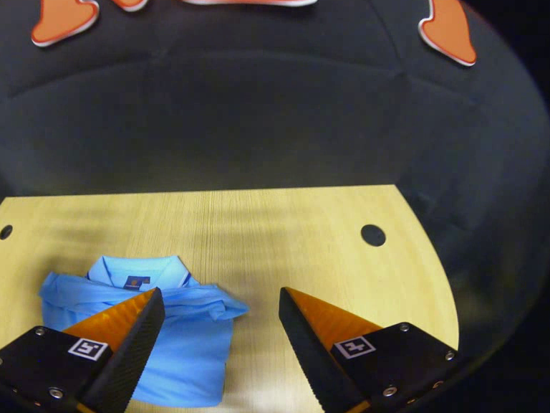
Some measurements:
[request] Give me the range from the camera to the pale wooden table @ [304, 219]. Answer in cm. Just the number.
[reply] 42.9
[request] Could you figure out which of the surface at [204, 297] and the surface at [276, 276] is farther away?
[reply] surface at [276, 276]
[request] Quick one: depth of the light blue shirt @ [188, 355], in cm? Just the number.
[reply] 22.1
